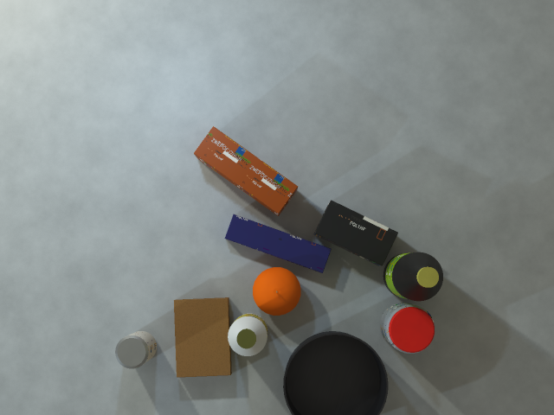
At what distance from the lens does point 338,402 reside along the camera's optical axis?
1958 millimetres

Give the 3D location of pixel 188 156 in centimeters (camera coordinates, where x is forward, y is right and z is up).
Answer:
(198.3, -15.2, 8.8)

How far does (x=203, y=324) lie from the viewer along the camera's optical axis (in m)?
1.93

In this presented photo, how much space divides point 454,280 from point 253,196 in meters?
0.38

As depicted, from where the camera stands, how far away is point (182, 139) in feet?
6.51

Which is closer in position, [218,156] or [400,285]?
[400,285]

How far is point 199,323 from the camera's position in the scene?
1932 mm

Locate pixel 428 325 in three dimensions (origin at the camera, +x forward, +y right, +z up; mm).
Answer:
(1825, 238, -186)

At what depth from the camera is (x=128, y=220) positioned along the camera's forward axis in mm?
1978

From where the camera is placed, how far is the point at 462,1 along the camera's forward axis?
199.7 centimetres

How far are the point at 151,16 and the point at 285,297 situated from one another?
21.24 inches

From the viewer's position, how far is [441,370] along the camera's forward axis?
1.96m

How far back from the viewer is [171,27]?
2.00 m

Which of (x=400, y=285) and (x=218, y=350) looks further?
(x=218, y=350)

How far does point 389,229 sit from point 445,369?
0.27 m

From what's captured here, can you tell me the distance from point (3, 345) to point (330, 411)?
567mm
